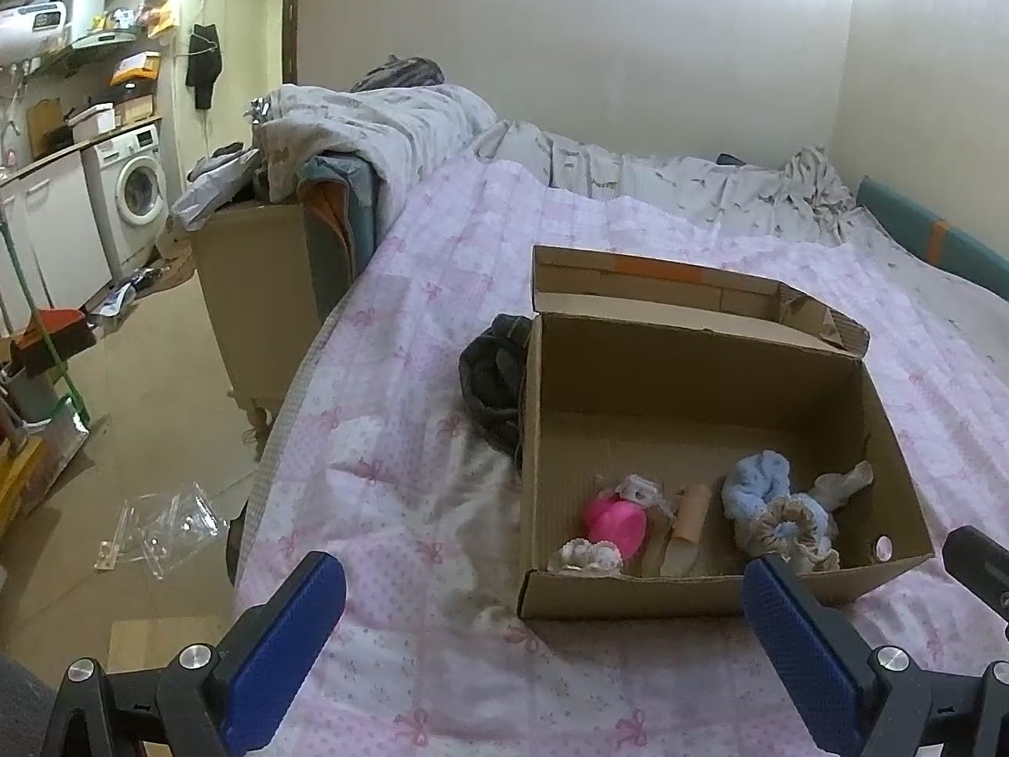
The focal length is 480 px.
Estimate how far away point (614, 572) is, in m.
0.280
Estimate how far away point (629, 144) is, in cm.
153.8
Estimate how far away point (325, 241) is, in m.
0.513
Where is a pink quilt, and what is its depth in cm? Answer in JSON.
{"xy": [456, 746], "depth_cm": 21.6}
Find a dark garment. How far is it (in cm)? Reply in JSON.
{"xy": [495, 358], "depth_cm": 41.9}
